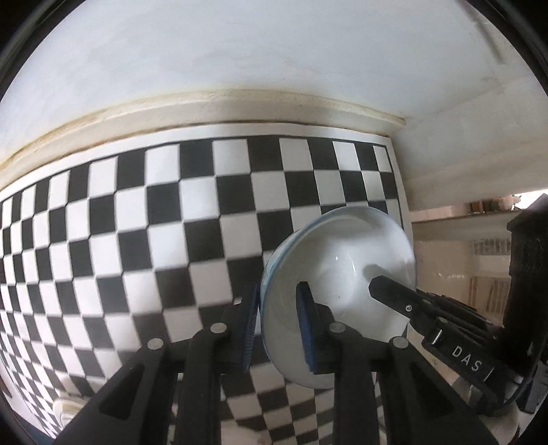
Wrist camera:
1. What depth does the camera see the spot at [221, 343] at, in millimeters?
~70 millimeters.
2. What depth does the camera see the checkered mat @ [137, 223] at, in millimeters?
~184 millimeters.
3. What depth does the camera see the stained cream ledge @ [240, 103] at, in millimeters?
~208 millimeters.
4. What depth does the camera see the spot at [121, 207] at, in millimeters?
~178 millimeters.
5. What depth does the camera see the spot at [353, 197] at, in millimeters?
~262 millimeters.
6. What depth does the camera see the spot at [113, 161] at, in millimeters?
~175 millimeters.
